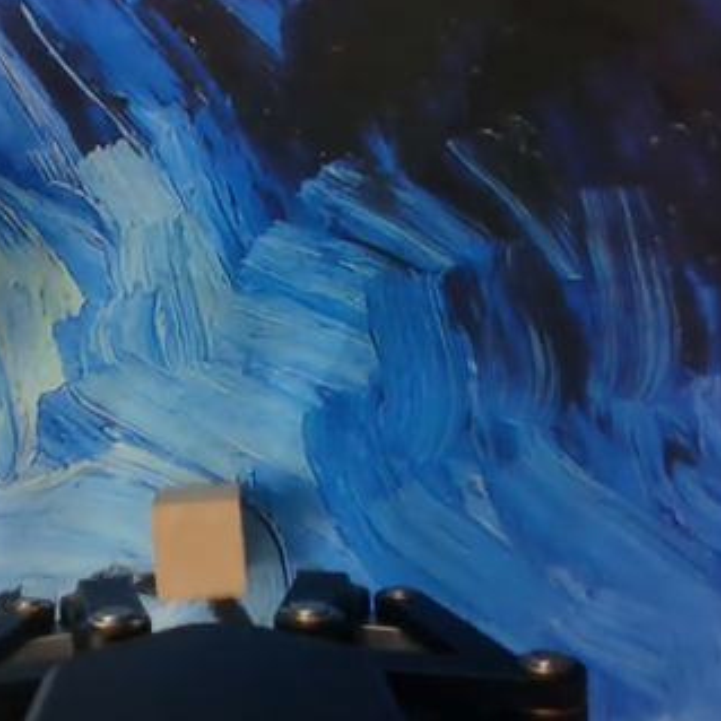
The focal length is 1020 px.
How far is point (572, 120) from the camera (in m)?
0.350
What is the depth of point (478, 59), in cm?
34.9
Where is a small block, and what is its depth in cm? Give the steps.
Location: (202, 566)
Edges: (194, 487), (203, 600)
Span in the image = √((203 - 194)² + (600 - 487)²) = 113 px
Actual span ≈ 3.5 cm
Distance = focal length · actual span / span in the image = 1020 · 3.5 / 113 = 31.6 cm
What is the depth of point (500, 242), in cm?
34.9
